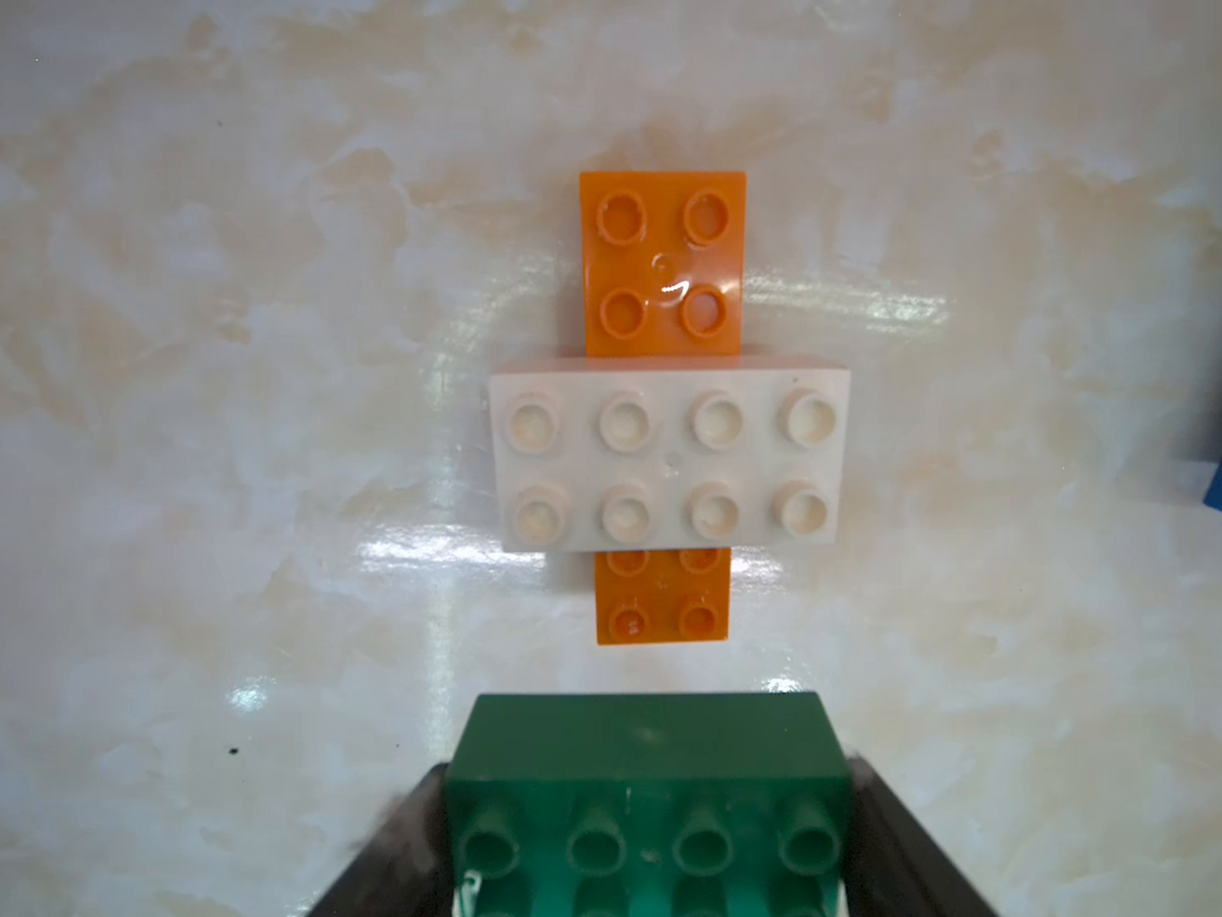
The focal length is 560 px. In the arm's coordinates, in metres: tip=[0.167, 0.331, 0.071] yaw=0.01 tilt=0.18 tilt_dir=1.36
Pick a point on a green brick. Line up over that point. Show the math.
Green brick: pixel (641, 812)
Going straight down, the gripper lands at: (642, 801)
Offset right in the picture ≈ -0.001 m
Offset up in the picture ≈ 0.013 m
Picture right, in the arm's axes = (cos(yaw), sin(yaw)) = (cos(0.01), sin(0.01)) = (1.000, 0.010)
Picture up, in the arm's axes = (-sin(yaw), cos(yaw)) = (-0.010, 1.000)
Move = offset right × picture right + offset up × picture up = -0.001 × (1.000, 0.010) + 0.013 × (-0.010, 1.000) = (-0.001, 0.013) m
Goal = tip + move = (0.167, 0.331) + (-0.001, 0.013) = (0.166, 0.344) m
Distance to move = √((-0.001)² + 0.013²) = 0.013 m
Lined up before moving (within 0.02 m)? 0.013 < 0.02, so yes
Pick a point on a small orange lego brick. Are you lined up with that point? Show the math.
Small orange lego brick: pixel (663, 594)
Going straight down, the gripper lands at: (642, 801)
Offset right in the picture ≈ 0.006 m
Offset up in the picture ≈ 0.018 m
Picture right, in the arm's axes = (cos(yaw), sin(yaw)) = (cos(0.01), sin(0.01)) = (1.000, 0.010)
Picture up, in the arm's axes = (-sin(yaw), cos(yaw)) = (-0.010, 1.000)
Move = offset right × picture right + offset up × picture up = 0.006 × (1.000, 0.010) + 0.018 × (-0.010, 1.000) = (0.006, 0.018) m
Goal = tip + move = (0.167, 0.331) + (0.006, 0.018) = (0.173, 0.349) m
Distance to move = √(0.006² + 0.018²) = 0.019 m
Lined up (within 0.02 m)? 0.019 < 0.02, so yes
